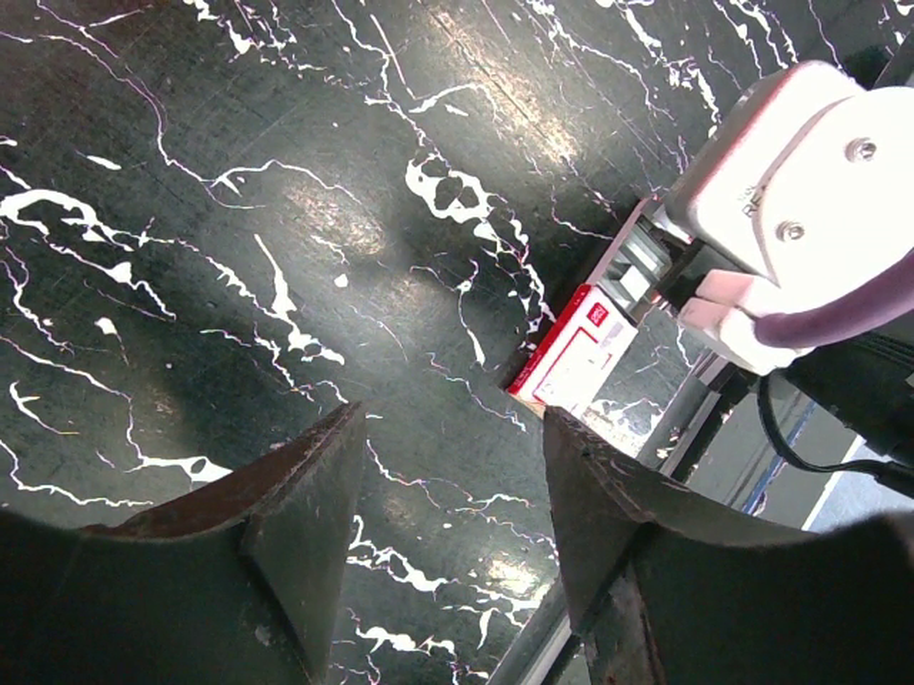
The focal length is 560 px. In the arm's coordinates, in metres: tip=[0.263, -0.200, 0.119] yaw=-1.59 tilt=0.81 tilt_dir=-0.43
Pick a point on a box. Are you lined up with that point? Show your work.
Box: pixel (573, 350)
Spot straight below the gripper: (360, 360)
Gap right in the image ≈ 0.105 m
Gap up in the image ≈ 0.001 m
Image right, in the arm's axes = (cos(yaw), sin(yaw)) = (cos(-1.59), sin(-1.59)) = (-0.019, -1.000)
Image up, in the arm's axes = (-sin(yaw), cos(yaw)) = (1.000, -0.019)
Move = gap right × image right + gap up × image up = 0.105 × (-0.019, -1.000) + 0.001 × (1.000, -0.019) = (-0.001, -0.105) m
Goal = tip + move = (0.263, -0.200) + (-0.001, -0.105) = (0.262, -0.305) m
Distance to move = √((-0.001)² + (-0.105)²) = 0.105 m
Lined up (within 0.02 m)? 0.105 ≥ 0.02, so no
